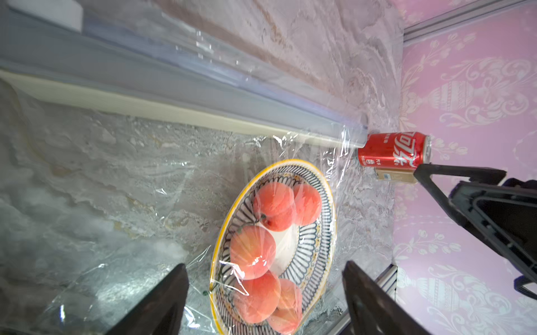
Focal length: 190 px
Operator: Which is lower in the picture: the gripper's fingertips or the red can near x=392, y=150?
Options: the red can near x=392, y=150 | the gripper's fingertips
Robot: the gripper's fingertips
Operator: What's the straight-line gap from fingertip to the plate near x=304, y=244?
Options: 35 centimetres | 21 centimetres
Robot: 21 centimetres
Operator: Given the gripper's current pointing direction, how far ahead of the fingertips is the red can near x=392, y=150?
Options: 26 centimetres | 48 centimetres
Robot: 26 centimetres
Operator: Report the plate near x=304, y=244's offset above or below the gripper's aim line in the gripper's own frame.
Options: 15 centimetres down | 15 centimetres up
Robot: 15 centimetres down
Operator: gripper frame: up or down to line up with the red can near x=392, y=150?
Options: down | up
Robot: down
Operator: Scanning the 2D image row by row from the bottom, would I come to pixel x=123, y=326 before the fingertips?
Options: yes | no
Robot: yes
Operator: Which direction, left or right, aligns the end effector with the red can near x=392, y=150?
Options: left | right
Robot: right
